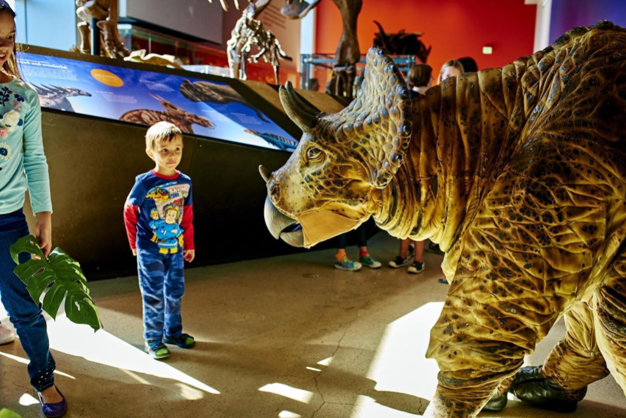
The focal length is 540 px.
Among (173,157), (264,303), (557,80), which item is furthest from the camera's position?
(264,303)

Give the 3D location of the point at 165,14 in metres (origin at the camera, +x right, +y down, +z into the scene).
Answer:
(-2.01, -2.64, 7.33)

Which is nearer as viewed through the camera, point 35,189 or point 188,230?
point 35,189

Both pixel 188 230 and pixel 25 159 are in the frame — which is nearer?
pixel 25 159

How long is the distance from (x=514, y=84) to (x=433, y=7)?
1084 centimetres

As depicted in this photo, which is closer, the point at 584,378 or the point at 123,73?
the point at 584,378

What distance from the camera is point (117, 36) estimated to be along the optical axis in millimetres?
5203

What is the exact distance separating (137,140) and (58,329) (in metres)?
1.45

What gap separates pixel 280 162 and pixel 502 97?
3.28 metres

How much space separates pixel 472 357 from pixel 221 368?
5.42ft

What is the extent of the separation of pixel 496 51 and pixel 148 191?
10.2 metres

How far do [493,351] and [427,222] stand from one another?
0.44m

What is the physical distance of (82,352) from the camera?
2.85 meters

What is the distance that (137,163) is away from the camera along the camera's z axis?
3.96m

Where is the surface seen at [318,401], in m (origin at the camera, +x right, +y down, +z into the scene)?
(0.02, 0.87, 2.44)

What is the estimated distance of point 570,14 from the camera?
623 cm

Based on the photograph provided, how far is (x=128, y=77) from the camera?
168 inches

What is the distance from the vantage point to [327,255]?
5371 mm

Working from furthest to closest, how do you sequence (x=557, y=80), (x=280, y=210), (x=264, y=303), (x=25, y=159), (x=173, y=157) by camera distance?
(x=264, y=303) > (x=173, y=157) > (x=25, y=159) > (x=280, y=210) > (x=557, y=80)

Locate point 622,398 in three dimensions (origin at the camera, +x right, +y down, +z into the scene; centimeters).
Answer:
(146, 89, 254)

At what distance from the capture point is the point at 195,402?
2396mm

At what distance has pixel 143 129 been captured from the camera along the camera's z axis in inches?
155

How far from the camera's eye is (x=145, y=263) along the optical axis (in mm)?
2857
